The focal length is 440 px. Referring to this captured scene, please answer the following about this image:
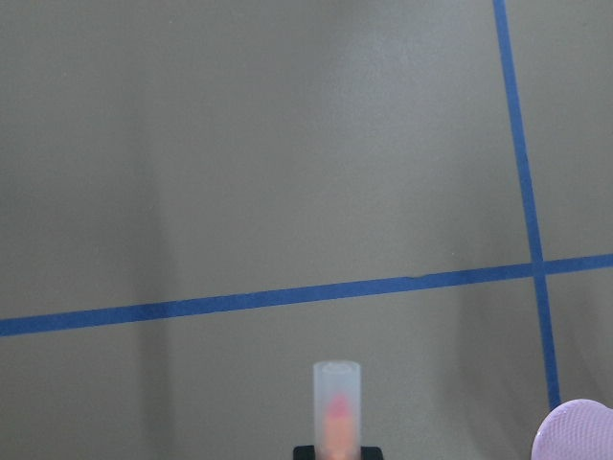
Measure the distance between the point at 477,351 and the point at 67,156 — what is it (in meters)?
0.304

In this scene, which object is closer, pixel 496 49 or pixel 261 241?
pixel 261 241

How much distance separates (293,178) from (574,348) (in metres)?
0.243

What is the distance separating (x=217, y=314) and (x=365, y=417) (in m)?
0.120

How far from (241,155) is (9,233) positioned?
0.150 meters

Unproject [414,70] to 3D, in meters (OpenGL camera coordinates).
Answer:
(0.078, 0.118, -0.324)

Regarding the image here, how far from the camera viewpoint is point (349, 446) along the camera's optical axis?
14.0 cm

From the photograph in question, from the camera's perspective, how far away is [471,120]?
329 millimetres

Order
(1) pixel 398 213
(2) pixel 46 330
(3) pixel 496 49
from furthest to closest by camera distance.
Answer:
(3) pixel 496 49
(1) pixel 398 213
(2) pixel 46 330

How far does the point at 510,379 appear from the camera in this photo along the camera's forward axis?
1.044 feet

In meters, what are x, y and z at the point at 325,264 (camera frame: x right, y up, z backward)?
(0.013, -0.022, -0.301)

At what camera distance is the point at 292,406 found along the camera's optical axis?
0.290m

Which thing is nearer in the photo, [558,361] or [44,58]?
[44,58]

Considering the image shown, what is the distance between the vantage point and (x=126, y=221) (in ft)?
0.924

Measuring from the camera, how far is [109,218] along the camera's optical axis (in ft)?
0.918

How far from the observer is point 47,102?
27.9 cm

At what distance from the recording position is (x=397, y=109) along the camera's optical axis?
319 mm

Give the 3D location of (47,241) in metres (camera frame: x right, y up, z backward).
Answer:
(-0.159, -0.006, -0.273)

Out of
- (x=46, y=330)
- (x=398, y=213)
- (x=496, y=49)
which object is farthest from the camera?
(x=496, y=49)

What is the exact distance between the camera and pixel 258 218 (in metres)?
0.296

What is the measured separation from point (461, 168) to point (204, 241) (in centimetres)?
19.0

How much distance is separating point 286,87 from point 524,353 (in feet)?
0.834

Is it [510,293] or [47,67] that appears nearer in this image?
[47,67]
